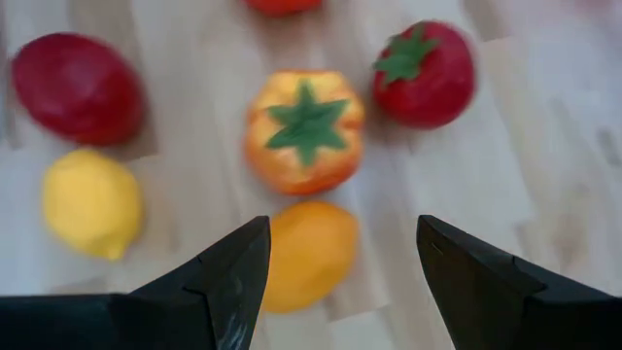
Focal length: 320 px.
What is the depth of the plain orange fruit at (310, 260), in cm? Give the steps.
Actual size ≈ 6.4 cm
Endpoints: (306, 307), (317, 201)
Size in pixels = √((317 − 306)² + (307 − 201)²) = 107 px
Depth = focal length × actual size ÷ size in pixels = 320 × 6.4 ÷ 107 = 19.1 cm
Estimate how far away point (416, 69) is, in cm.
18.9
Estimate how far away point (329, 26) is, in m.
0.26
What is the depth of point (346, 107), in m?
0.18
